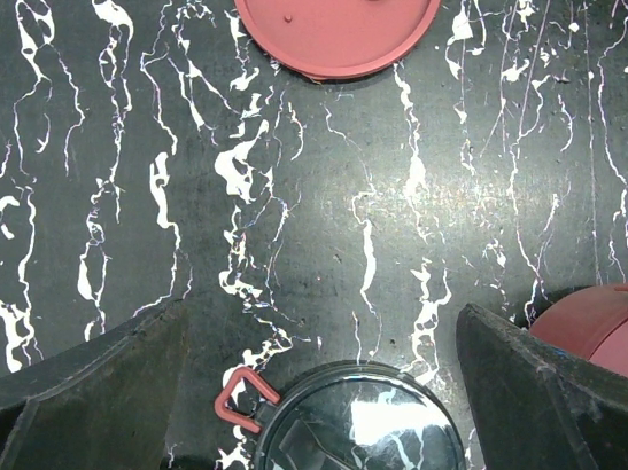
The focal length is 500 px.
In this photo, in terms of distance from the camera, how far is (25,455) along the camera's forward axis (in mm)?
70

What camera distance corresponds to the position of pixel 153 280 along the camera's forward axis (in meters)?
0.35

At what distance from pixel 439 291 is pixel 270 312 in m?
0.12

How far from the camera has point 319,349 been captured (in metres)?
0.34

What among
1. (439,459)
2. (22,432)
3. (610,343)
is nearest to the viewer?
(22,432)

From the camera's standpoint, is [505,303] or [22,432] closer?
[22,432]

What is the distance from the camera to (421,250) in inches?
13.58

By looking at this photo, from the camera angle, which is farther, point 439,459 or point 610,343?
point 439,459

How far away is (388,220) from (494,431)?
238mm

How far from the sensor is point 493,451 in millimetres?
115

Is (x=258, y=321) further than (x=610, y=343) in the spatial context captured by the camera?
Yes

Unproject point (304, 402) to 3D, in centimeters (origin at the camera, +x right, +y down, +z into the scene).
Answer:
(-0.6, 11.5, 33.6)

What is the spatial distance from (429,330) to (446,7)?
22.8 centimetres

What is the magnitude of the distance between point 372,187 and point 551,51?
160mm

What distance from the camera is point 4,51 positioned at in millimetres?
355

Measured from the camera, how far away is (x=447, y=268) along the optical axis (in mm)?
344

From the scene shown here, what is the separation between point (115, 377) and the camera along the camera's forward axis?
0.10 m

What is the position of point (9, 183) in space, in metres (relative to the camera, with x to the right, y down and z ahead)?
(-0.212, -0.035, 0.351)

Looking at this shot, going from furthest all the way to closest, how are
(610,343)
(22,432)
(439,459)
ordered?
(439,459), (610,343), (22,432)

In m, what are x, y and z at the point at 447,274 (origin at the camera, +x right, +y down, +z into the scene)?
(0.093, 0.028, 0.344)

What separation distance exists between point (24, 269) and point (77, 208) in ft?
0.19

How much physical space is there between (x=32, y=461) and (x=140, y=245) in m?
0.29

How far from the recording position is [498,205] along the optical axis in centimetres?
34.5
